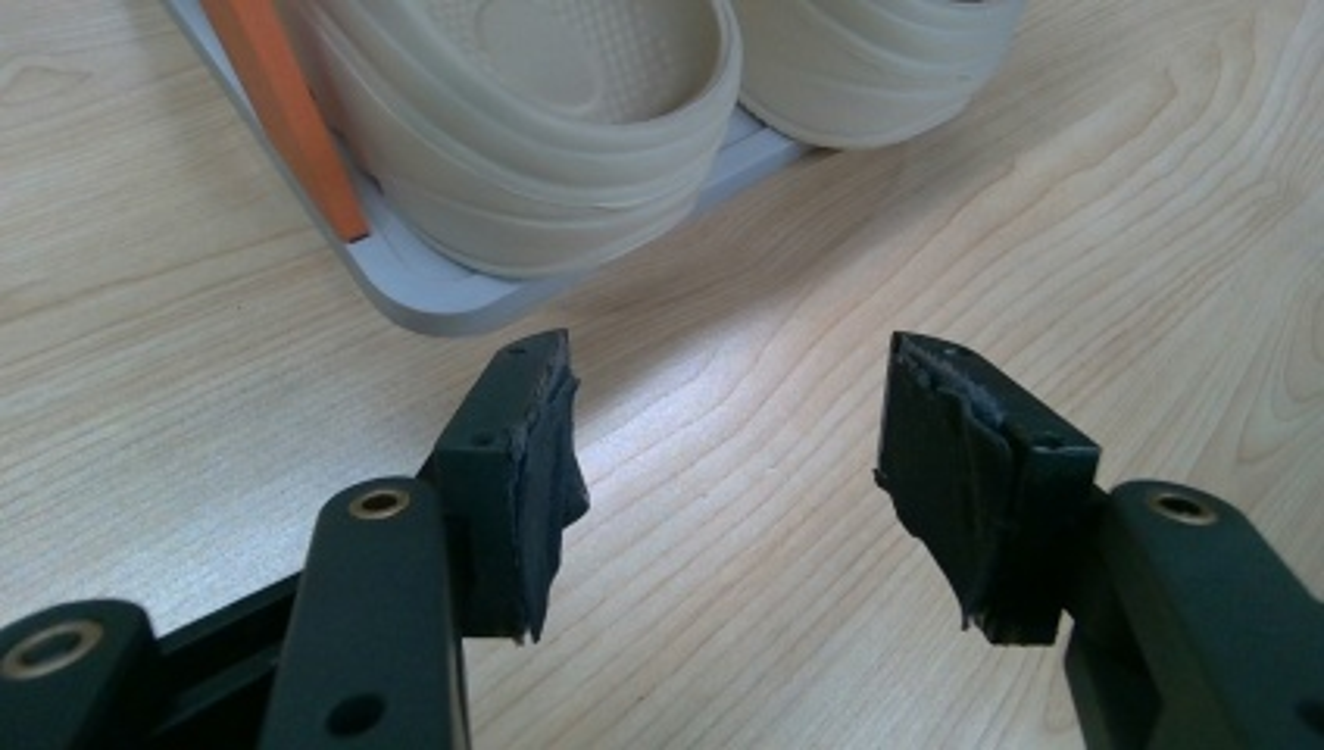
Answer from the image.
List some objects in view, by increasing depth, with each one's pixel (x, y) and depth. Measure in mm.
1. beige plastic shoe: [519, 139], 131 mm
2. orange wooden stick: [251, 32], 133 mm
3. gray tray: [419, 289], 163 mm
4. beige plastic shoe: [822, 73], 190 mm

